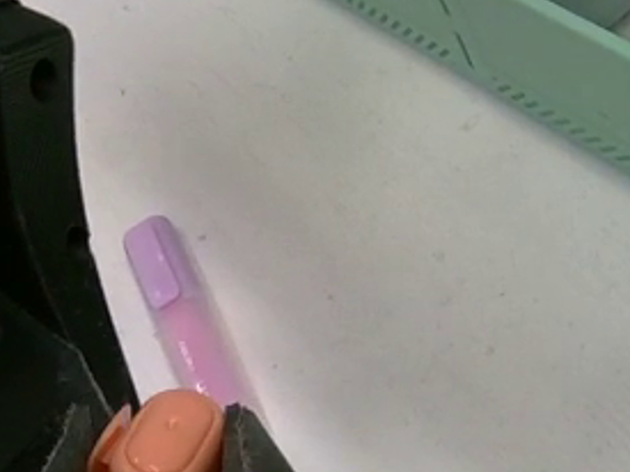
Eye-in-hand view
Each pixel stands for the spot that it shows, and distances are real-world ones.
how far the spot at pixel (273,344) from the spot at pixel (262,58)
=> About 0.13 meters
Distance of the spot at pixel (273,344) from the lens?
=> About 0.36 meters
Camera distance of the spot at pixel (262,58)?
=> About 0.41 meters
